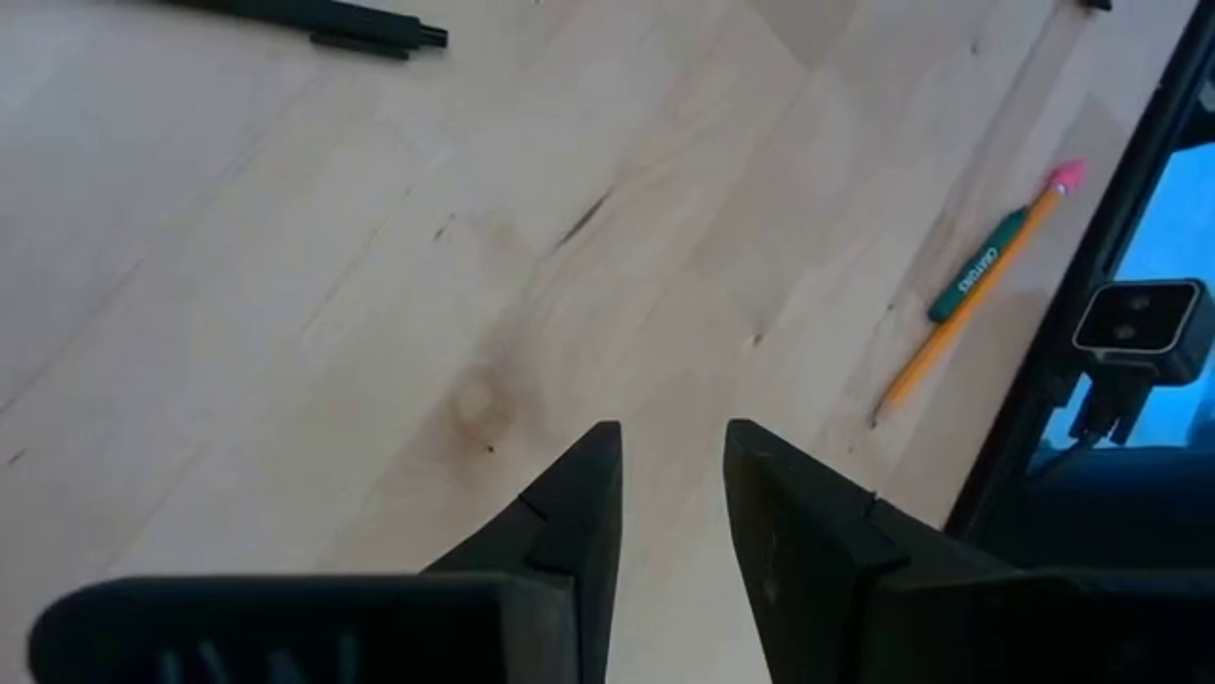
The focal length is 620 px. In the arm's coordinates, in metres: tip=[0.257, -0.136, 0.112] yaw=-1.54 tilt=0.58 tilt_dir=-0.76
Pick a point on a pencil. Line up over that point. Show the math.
Pencil: at (980, 285)
Going straight down, the gripper lands at: (501, 417)
Error right in the picture ≈ 0.235 m
Error up in the picture ≈ 0.059 m
Picture right, in the arm's axes = (cos(yaw), sin(yaw)) = (cos(-1.54), sin(-1.54)) = (0.031, -1.000)
Picture up, in the arm's axes = (-sin(yaw), cos(yaw)) = (1.000, 0.031)
Move = error right · picture right + error up · picture up = 0.235 · (0.031, -1.000) + 0.059 · (1.000, 0.031) = (0.066, -0.233) m
New position = tip + move = (0.257, -0.136) + (0.066, -0.233) = (0.323, -0.369) m
Length of the move = √(0.066² + (-0.233)²) = 0.242 m
Lined up to begin with (within 0.02 m)? 0.242 ≥ 0.02, so no
